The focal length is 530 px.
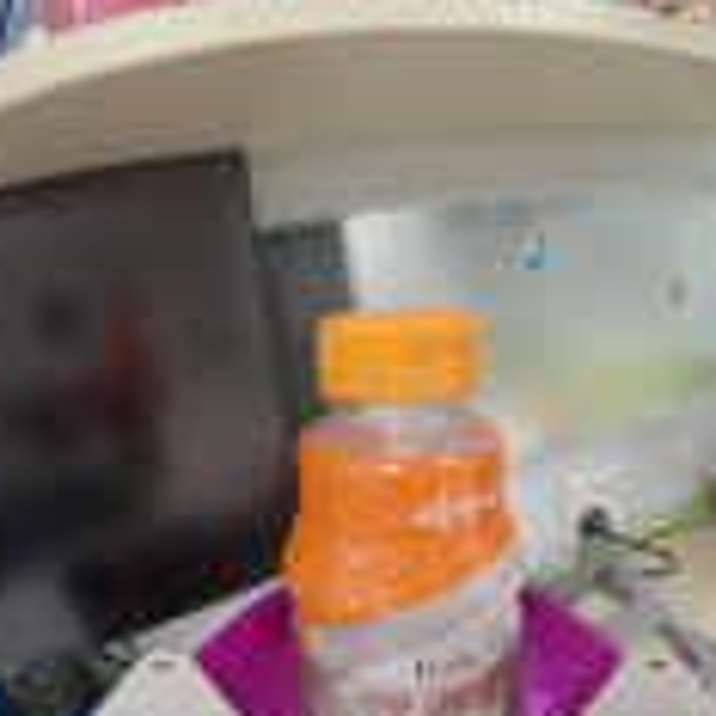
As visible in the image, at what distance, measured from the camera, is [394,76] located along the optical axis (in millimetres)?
256

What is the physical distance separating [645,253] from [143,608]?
1.976 feet

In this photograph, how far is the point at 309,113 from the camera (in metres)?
0.302

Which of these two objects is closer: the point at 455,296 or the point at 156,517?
the point at 156,517

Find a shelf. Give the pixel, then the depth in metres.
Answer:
(296, 64), 0.217 metres

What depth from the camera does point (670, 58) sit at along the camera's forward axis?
232 mm

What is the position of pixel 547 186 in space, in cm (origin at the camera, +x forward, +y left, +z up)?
(48.4, -18.4, 17.0)

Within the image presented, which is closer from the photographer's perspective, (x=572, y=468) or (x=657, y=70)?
(x=657, y=70)

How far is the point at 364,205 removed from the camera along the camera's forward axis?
1.491ft

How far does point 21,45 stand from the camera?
208mm

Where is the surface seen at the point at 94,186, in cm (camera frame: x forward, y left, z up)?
(30.5, 17.3, 11.1)

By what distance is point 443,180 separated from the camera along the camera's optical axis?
46.1cm

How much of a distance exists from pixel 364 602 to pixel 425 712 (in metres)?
0.032

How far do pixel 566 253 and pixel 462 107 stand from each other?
237mm

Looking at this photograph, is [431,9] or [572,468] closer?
[431,9]

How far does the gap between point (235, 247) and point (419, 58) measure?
0.186 m

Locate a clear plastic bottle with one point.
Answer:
(400, 572)

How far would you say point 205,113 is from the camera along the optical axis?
0.259m

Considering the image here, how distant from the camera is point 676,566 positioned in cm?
45.2
